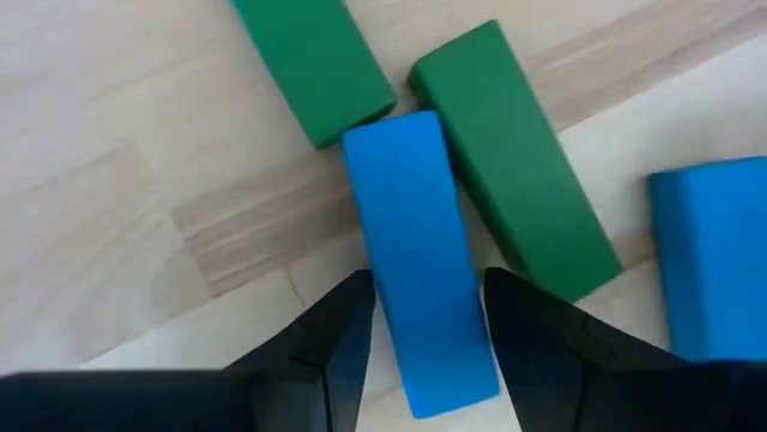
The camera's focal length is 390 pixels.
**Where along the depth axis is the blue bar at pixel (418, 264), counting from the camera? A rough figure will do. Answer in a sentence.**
The blue bar at pixel (418, 264) appears at a camera distance of 4 inches.

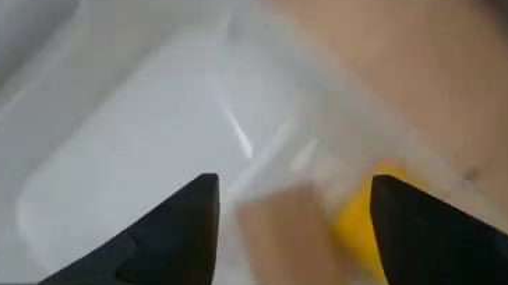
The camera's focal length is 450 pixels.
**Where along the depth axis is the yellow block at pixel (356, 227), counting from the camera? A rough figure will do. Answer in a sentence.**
The yellow block at pixel (356, 227) appears at a camera distance of 6 inches.

